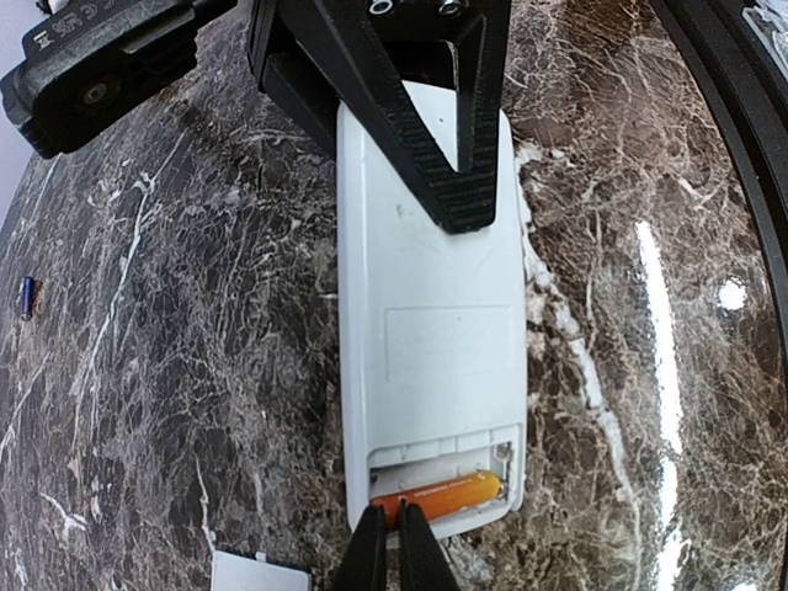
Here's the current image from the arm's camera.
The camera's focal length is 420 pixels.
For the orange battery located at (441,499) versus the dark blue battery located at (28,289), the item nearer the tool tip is the orange battery.
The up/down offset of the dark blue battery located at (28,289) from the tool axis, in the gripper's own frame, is 2.3 cm down.
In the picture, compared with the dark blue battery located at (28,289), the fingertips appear lower.
